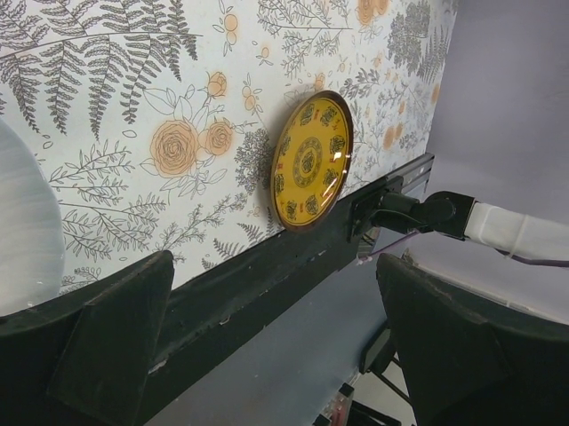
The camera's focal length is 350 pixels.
> Which has the larger depth value, the surface at 69,319 or the surface at 473,256?
The surface at 473,256
> Estimate the depth separation of the surface at 177,232 relative to the surface at 54,95.
Roughly 9.2 centimetres
> How far from the camera would you say the surface at 142,280 is?
Roughly 11.6 centimetres
> What's nearer the camera in this picture, the surface at 95,356 or the surface at 240,282?
The surface at 95,356
> Measure the surface at 142,280 to the surface at 177,232, straight line.
Roughly 15.5 centimetres
> I'm wondering how far the surface at 95,356 is from the surface at 240,282.
Roughly 26.9 centimetres
